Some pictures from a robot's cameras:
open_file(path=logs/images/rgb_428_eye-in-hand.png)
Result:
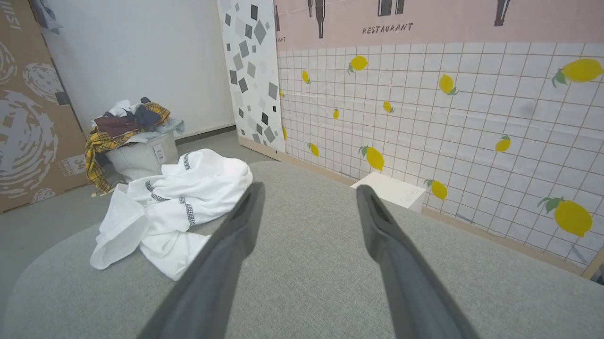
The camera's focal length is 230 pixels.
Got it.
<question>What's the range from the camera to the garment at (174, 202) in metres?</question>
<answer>0.342 metres</answer>
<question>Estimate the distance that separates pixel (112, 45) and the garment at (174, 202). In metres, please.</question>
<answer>1.676 metres</answer>
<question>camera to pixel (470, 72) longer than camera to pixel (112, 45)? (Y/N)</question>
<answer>N</answer>
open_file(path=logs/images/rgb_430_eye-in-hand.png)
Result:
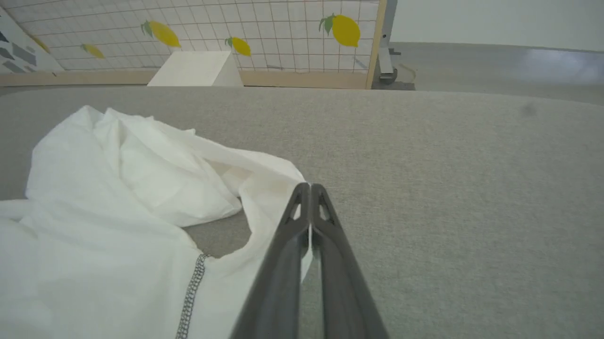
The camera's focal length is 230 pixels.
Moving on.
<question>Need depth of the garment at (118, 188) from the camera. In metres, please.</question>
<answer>0.193 metres</answer>
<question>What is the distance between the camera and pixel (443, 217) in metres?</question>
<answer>0.179 metres</answer>
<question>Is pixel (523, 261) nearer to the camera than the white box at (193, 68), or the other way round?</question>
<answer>pixel (523, 261)</answer>
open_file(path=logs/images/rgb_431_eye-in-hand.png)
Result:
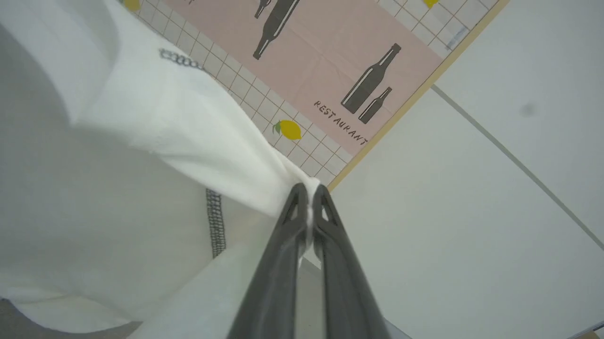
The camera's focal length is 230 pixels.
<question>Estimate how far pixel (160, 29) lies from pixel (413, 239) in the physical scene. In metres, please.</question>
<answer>1.075 metres</answer>
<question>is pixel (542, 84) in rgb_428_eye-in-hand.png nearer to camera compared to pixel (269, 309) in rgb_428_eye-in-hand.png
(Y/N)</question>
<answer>N</answer>
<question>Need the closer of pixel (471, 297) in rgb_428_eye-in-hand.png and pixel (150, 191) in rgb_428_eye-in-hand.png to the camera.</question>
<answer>pixel (471, 297) in rgb_428_eye-in-hand.png</answer>
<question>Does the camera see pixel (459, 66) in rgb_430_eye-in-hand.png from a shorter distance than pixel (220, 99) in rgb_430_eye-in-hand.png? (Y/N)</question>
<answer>N</answer>
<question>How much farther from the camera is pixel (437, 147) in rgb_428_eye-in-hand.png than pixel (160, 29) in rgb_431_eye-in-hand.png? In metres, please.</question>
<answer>0.133 metres</answer>
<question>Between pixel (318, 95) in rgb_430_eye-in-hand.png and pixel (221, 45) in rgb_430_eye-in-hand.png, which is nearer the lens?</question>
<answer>pixel (318, 95) in rgb_430_eye-in-hand.png</answer>
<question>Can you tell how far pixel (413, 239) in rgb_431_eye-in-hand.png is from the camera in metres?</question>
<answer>0.868 metres</answer>
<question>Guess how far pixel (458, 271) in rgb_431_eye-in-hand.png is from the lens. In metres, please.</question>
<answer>0.870 metres</answer>
